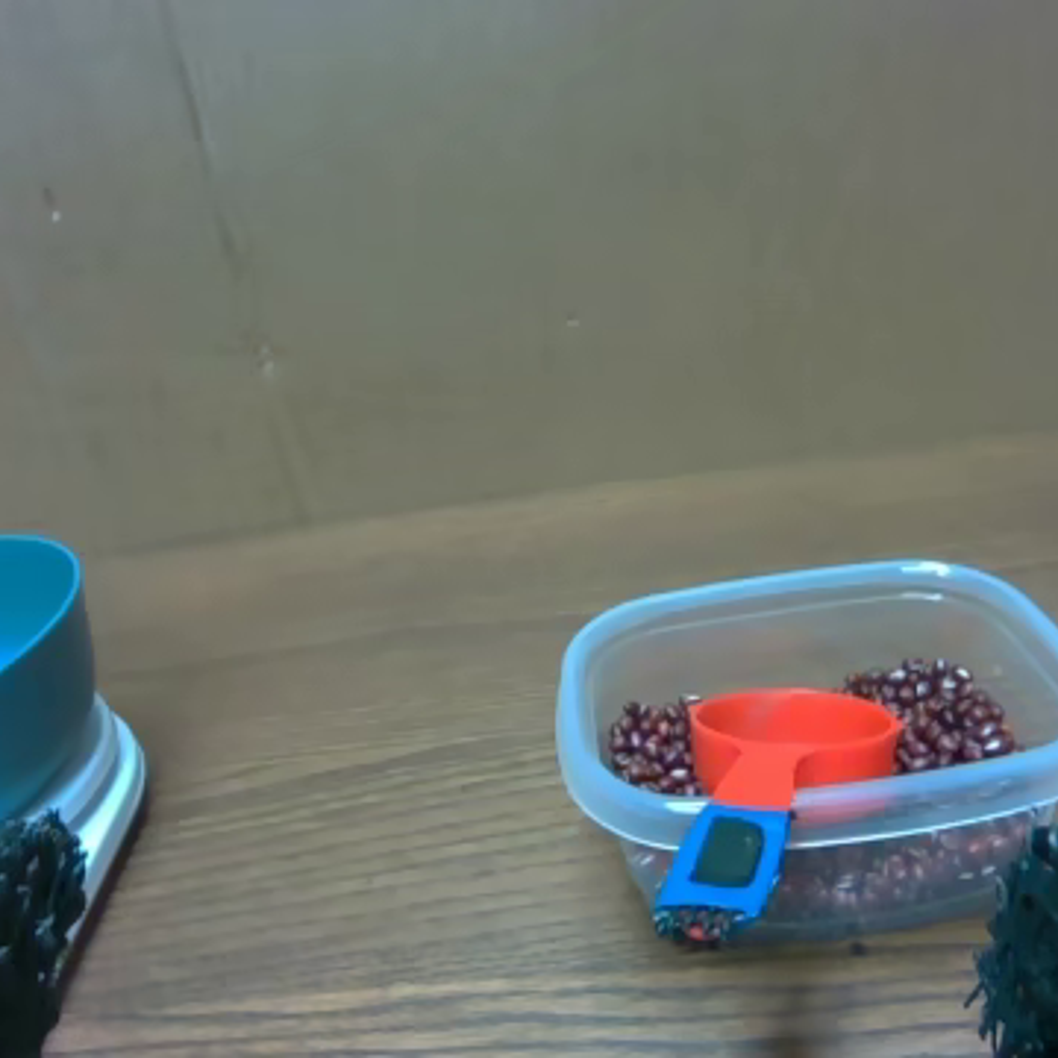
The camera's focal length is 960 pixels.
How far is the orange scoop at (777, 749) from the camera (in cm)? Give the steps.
Physical span ≈ 5.9 cm
Edge pixels: (695, 749), (894, 749)
Apparent span = 894 - 695 = 199 px
Depth = focal length * physical span / apparent span = 960 * 5.9 / 199 = 28.5 cm
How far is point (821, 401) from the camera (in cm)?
60.6
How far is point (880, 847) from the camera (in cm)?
26.0
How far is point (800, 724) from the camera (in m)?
0.311
